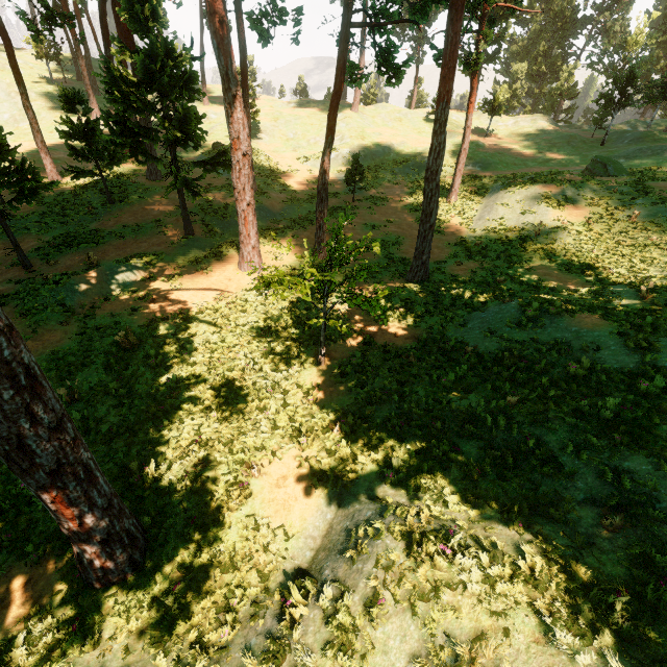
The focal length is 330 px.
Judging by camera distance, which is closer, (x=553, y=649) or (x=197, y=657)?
(x=553, y=649)

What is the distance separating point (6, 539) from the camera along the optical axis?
24.1 ft

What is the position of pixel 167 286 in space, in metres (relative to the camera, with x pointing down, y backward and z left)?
(-2.30, -16.19, 8.07)

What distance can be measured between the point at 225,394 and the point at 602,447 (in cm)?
1006

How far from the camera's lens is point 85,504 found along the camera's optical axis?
584cm

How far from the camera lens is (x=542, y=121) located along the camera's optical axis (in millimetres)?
45281

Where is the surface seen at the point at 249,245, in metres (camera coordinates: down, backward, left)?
(-4.51, -17.08, 4.30)

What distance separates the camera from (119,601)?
6.58 meters

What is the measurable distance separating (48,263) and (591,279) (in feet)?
86.7

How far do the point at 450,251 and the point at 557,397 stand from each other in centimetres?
1409

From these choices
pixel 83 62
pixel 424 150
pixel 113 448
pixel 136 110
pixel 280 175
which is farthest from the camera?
pixel 83 62

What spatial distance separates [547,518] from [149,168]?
30713 millimetres

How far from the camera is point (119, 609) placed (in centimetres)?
647

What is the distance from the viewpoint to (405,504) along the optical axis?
7.37 meters

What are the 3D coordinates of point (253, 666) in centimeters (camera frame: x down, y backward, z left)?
(529, -530, 127)

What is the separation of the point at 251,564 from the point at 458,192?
2806 cm

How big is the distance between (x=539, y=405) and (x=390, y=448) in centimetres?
382

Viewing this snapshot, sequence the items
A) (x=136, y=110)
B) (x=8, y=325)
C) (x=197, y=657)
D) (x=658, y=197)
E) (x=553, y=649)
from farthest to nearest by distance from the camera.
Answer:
(x=658, y=197) → (x=136, y=110) → (x=197, y=657) → (x=553, y=649) → (x=8, y=325)

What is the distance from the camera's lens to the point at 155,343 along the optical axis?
42.8 feet

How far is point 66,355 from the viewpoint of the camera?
12.2 meters

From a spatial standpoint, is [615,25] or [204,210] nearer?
[204,210]

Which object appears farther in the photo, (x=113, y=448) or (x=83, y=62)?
(x=83, y=62)

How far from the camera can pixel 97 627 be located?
6059 mm
